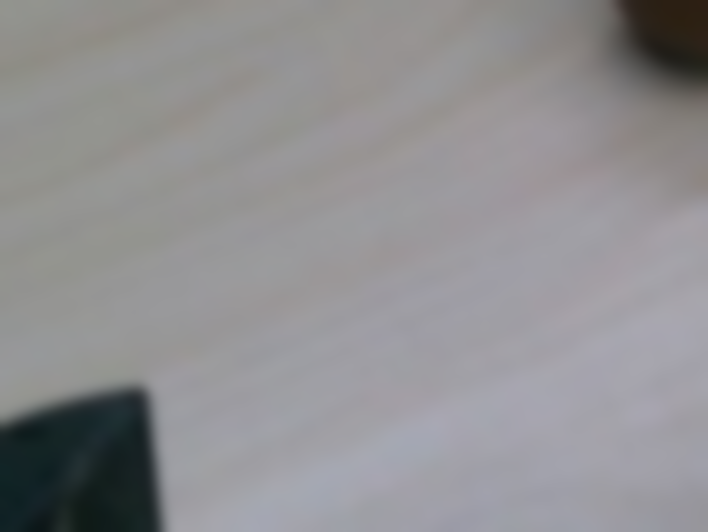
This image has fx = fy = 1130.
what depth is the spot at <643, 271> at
It's 0.204 metres away.
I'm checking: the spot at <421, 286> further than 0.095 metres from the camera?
yes
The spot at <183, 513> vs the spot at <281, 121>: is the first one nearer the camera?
yes
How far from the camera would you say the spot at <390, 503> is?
That's 0.182 metres.
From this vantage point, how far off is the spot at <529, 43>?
Somewhere near 0.247 metres.
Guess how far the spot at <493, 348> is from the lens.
It's 0.198 metres away.
